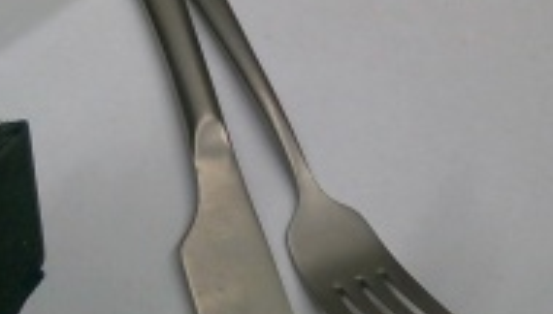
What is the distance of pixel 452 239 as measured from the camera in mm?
169

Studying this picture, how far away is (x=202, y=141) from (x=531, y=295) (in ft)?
0.312

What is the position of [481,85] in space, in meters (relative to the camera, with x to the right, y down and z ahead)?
(0.068, -0.024, 0.207)

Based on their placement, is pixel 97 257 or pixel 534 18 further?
pixel 534 18

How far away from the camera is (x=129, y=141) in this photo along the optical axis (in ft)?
0.579

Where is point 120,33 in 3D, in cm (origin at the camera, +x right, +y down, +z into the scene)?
(-5.0, -4.0, 20.2)

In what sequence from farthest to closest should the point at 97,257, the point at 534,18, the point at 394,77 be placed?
1. the point at 534,18
2. the point at 394,77
3. the point at 97,257

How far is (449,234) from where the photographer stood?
0.170 meters

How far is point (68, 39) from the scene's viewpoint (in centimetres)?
19.7

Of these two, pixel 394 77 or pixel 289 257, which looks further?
pixel 394 77

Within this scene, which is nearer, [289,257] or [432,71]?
[289,257]

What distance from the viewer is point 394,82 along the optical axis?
203 millimetres

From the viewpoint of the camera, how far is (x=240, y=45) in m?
0.200

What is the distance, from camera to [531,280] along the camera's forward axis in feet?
0.541

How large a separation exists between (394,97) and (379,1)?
48 millimetres

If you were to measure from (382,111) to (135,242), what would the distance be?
8.4cm

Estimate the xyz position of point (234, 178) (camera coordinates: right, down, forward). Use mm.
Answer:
(-11, 6, 171)

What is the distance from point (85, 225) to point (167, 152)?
0.030m

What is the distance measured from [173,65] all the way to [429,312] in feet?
0.332

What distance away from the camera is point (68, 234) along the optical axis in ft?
0.516

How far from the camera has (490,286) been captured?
16.2cm

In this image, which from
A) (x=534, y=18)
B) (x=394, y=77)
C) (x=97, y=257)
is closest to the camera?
(x=97, y=257)

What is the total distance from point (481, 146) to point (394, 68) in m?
0.039
